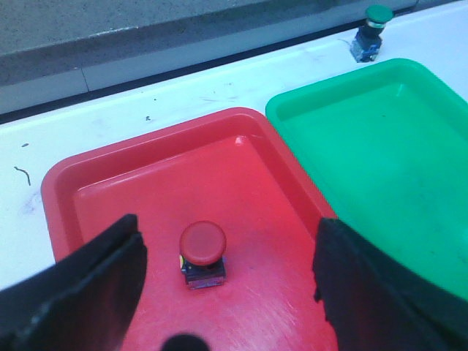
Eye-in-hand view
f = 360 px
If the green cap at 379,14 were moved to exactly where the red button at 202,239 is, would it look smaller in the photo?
No

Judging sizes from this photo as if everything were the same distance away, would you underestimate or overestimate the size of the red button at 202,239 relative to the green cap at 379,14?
Overestimate

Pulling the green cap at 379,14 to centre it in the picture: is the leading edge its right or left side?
Left

